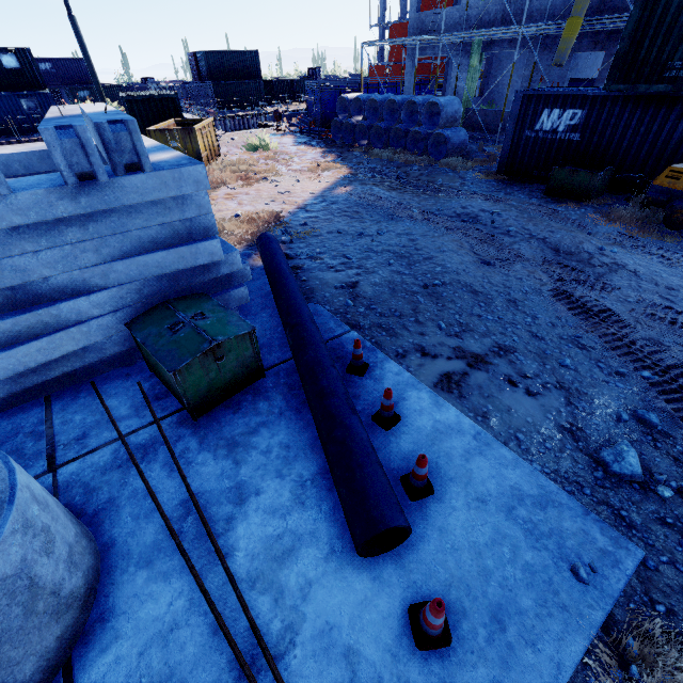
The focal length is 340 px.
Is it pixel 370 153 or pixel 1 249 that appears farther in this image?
pixel 370 153

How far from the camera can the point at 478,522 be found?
10.2 feet

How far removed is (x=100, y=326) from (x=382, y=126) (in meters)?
16.7

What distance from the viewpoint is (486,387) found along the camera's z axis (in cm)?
440

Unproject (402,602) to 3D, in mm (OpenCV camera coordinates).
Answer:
(477, 2028, 2654)

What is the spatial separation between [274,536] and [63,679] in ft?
5.30

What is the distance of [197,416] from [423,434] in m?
2.67

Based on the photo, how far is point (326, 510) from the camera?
10.6 feet

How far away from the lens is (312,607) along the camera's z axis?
2.64 m

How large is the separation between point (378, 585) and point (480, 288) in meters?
5.10

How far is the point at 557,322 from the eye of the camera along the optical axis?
5.46m

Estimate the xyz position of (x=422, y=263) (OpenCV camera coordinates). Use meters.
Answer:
(1.65, -1.61, 7.01)

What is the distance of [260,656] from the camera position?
2.43 m

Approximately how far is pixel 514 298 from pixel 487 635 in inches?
197

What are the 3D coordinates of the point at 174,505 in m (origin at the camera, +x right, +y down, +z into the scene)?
(-1.61, 1.58, 3.30)

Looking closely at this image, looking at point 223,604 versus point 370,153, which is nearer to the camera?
point 223,604

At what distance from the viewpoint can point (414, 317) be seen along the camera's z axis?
5.68m

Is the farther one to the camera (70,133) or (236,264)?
(236,264)

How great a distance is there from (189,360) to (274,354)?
151 centimetres

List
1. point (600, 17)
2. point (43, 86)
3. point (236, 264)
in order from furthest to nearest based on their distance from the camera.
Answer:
point (43, 86), point (600, 17), point (236, 264)

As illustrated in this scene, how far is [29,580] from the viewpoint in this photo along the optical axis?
7.07ft

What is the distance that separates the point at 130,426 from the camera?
4.06 meters

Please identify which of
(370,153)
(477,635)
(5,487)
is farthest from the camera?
(370,153)
